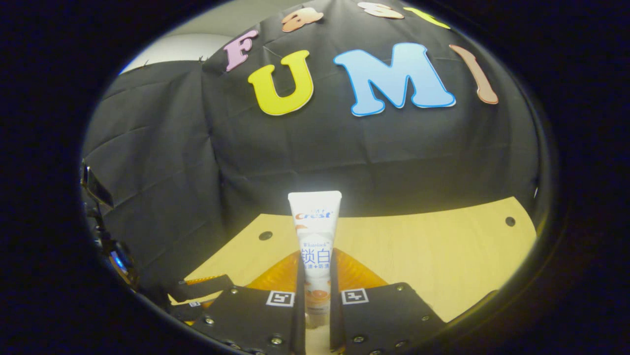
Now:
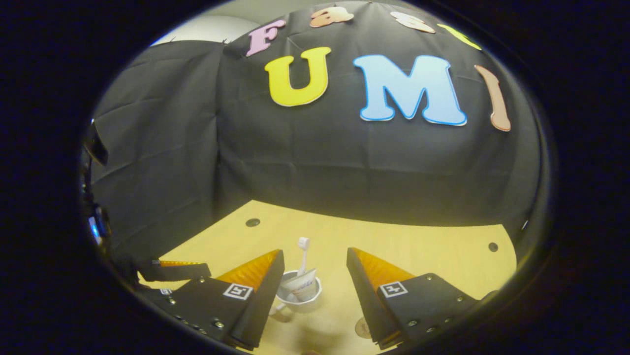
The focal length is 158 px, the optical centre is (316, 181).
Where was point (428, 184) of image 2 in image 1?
[432, 169]
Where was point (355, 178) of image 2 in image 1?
[359, 176]
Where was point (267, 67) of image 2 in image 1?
[250, 79]
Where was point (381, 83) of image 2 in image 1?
[365, 77]
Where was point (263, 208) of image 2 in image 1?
[273, 220]
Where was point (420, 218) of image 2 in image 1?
[431, 204]
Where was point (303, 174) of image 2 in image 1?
[307, 179]
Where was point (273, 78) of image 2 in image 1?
[258, 89]
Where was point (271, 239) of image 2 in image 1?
[286, 250]
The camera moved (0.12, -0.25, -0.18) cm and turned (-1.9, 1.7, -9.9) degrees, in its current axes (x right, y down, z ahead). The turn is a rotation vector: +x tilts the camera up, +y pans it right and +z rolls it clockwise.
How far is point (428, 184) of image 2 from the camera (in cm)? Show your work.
Same point in image 1: (432, 169)
Lens distortion: too large to triangulate
Depth ≈ 43.5 cm
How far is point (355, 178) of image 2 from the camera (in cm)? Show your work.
Same point in image 1: (359, 176)
Lens distortion: small
With the camera's turn undone = (359, 176) rotated by (1.9, -1.7, 9.9) degrees = (355, 178)
Parallax in x = 355 − 355 = 0 px, too small to triangulate
Depth ≈ 55.9 cm
